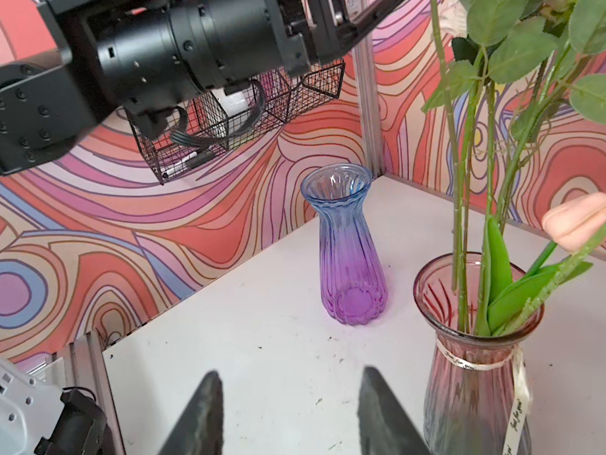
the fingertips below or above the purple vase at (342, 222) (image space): Below
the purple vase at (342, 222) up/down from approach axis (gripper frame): Down 20.1 cm
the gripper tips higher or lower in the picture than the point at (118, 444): Higher
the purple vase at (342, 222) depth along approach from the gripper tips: 37.1 cm
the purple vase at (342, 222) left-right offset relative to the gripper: Right 8.4 cm
